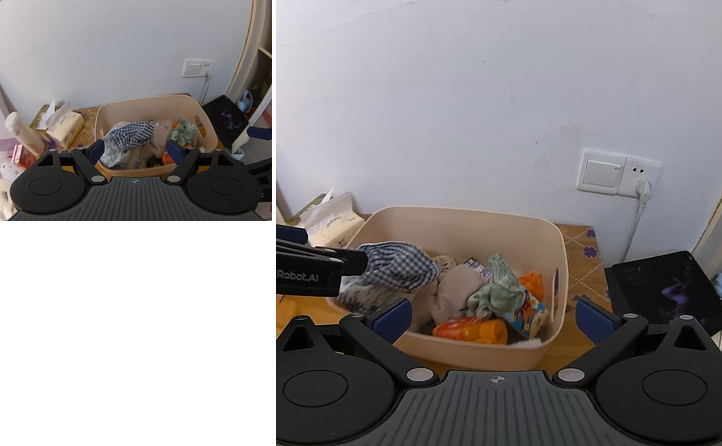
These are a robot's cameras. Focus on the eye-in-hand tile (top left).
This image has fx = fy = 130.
Question: Say which is nearer to the lens: the spot at 144,104 or the green cloth at 183,130.
(A) the green cloth at 183,130 (B) the spot at 144,104
Answer: A

Question: Work out how far the beige basket at 150,99 is from the camera's viewpoint.
(A) 380 mm (B) 652 mm (C) 1923 mm (D) 1120 mm
Answer: A

Question: I'm wondering how far the spot at 163,76 is from the green cloth at 183,130.
(A) 81 mm (B) 258 mm (C) 144 mm (D) 45 mm
Answer: B

Question: Camera-to-tissue pack at 66,128 range?
(A) 361 mm (B) 524 mm
Answer: A

Question: What's the as-the-crow-flies distance from the beige basket at 150,99 to the black tablet at 224,118?
(A) 865 mm (B) 443 mm
Answer: B

Question: Work out how far the tissue pack at 66,128 is from the wall socket at 198,68.
(A) 562 mm (B) 3720 mm (C) 1055 mm (D) 1981 mm
Answer: A

Question: In this image, is the blue checked cloth at 131,133 over 210 mm away from the camera?
(A) Yes (B) No
Answer: A

